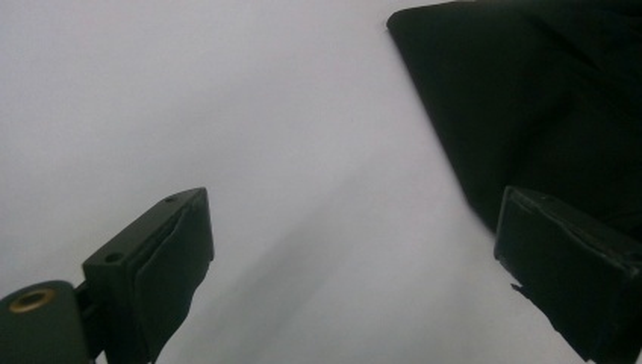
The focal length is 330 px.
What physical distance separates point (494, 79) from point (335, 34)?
10.9 centimetres

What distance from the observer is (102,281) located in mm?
60

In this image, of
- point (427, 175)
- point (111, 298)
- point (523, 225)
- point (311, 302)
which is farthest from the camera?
point (427, 175)

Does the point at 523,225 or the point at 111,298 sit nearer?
the point at 111,298

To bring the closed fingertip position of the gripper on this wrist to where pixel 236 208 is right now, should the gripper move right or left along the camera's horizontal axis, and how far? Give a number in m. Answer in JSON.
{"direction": "left", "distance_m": 0.050}

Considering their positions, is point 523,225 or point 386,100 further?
point 386,100

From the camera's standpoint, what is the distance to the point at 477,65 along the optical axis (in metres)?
0.217

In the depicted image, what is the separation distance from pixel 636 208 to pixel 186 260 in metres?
0.226

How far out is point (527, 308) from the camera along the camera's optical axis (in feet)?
0.504

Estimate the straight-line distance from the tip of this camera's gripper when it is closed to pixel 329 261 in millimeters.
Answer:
49

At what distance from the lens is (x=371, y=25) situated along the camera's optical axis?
234mm

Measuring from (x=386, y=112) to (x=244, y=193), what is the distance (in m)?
0.098

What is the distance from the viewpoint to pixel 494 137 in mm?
191

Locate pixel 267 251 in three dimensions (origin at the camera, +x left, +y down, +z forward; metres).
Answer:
(0.025, 0.031, 0.151)

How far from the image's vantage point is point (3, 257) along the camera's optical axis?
135 millimetres

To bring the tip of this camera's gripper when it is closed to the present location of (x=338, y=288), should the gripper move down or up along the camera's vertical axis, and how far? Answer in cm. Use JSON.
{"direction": "down", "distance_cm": 4.0}

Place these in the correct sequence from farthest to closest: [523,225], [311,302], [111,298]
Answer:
[311,302], [523,225], [111,298]

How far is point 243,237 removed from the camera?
15.2cm

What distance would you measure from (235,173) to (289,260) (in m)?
0.052

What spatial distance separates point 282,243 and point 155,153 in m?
0.079

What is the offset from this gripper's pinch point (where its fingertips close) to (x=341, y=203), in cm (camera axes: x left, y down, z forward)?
(-0.1, 0.4, 5.3)

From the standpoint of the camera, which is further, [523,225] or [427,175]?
[427,175]

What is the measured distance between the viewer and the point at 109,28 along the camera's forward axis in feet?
0.658

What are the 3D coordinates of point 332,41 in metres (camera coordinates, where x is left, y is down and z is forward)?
(-0.007, -0.095, 0.221)

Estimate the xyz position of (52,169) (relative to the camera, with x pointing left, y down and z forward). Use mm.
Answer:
(128, -6, 155)

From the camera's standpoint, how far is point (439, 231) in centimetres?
16.7

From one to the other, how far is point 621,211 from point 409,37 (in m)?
0.161
